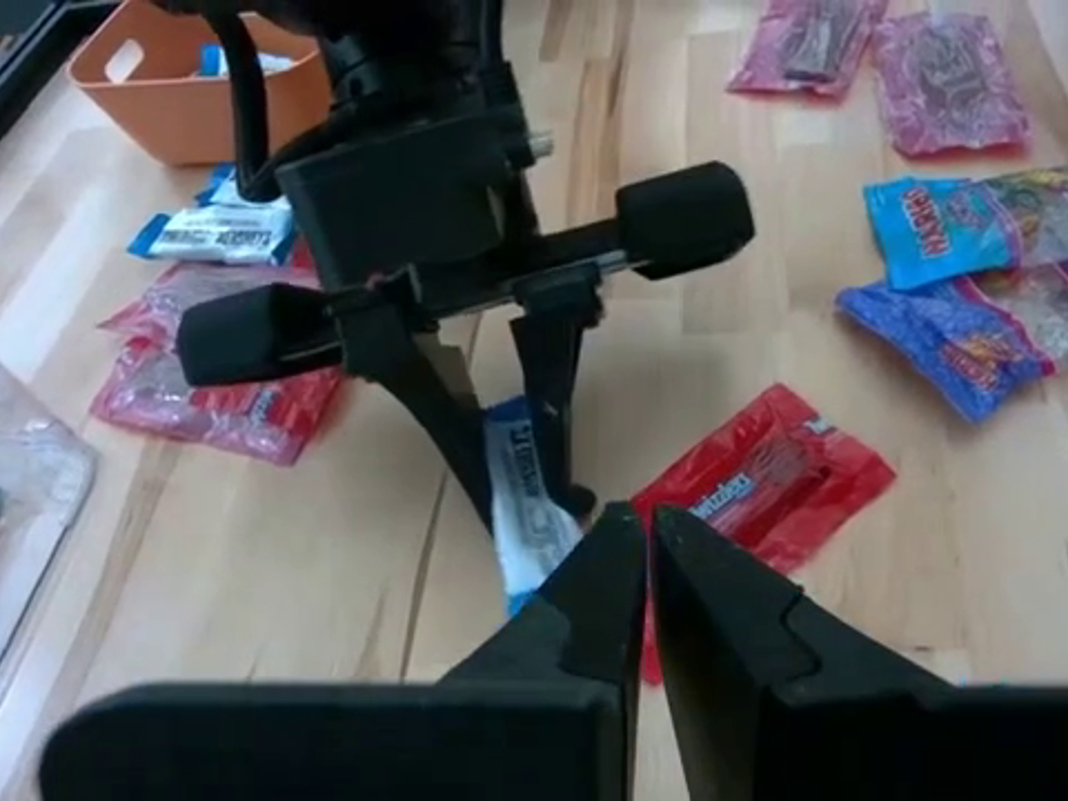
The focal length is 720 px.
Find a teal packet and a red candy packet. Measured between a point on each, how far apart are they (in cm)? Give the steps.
Teal packet: at (1035, 219), depth ≈ 27.6 cm
Red candy packet: at (779, 477), depth ≈ 24.7 cm
Offset across the image ≈ 14.4 cm
Depth offset = 27.6 − 24.7 = 2.9 cm
Distance = √(offset across the image² + depth offset²) = √(14.4² + 2.9²) = 14.7 cm
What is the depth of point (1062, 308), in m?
0.26
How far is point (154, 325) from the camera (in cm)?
33.3
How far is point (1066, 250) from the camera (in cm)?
26.5
